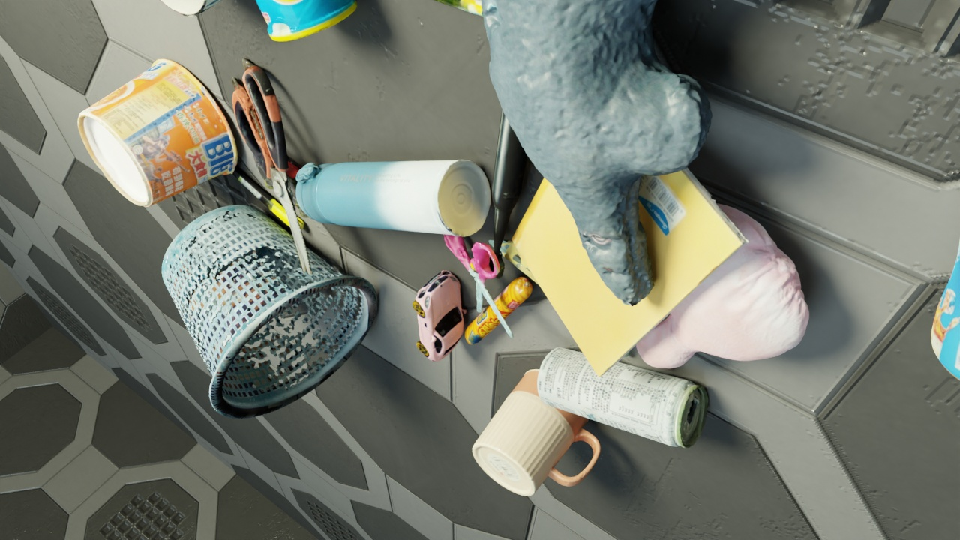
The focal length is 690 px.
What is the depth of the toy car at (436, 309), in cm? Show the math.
Edge pixels: (436, 275), (443, 358)
Actual size across the view: about 9.0 cm
Apparent size = sqrt((443 - 436)^2 + (358 - 275)^2) = 83 px
Distance = focal length * actual size / apparent size = 690 * 9.0 / 83 = 74.8 cm
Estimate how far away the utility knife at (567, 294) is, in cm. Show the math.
Edge pixels: (519, 231), (623, 355)
Actual size across the view: about 14.6 cm
Apparent size = sqrt((623 - 519)^2 + (355 - 231)^2) = 162 px
Distance = focal length * actual size / apparent size = 690 * 14.6 / 162 = 62.2 cm
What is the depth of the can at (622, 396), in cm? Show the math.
Edge pixels: (538, 367), (703, 422)
Actual size across the view: about 15.7 cm
Apparent size = sqrt((703 - 538)^2 + (422 - 367)^2) = 174 px
Distance = focal length * actual size / apparent size = 690 * 15.7 / 174 = 62.3 cm
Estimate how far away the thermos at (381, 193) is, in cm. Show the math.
Edge pixels: (295, 197), (490, 197)
Actual size across the view: about 18.1 cm
Apparent size = 490 - 295 = 195 px
Distance = focal length * actual size / apparent size = 690 * 18.1 / 195 = 64.0 cm
